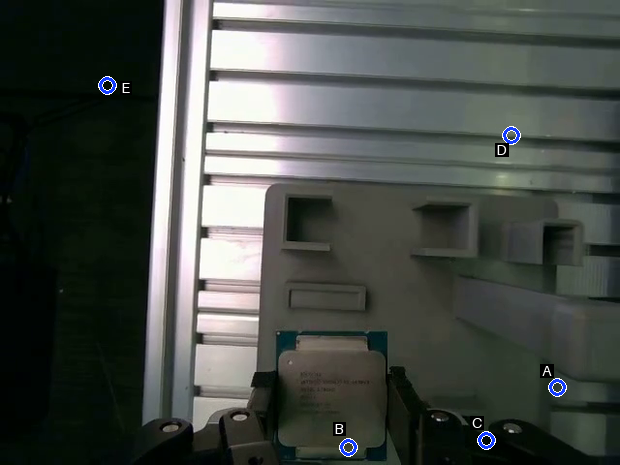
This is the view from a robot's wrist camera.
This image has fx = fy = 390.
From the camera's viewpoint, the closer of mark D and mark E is mark D.
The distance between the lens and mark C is 11 cm.
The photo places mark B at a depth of 15 cm.
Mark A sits 29 cm from the camera.
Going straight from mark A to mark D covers 19 cm.
